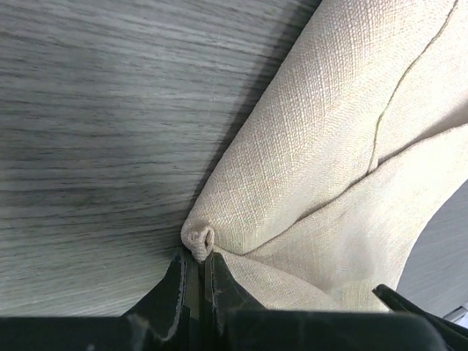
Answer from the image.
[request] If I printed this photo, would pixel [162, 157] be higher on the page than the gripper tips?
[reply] yes
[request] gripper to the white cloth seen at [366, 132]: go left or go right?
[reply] right
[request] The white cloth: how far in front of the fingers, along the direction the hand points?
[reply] 5.7 cm
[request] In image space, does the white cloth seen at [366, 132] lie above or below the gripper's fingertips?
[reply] above
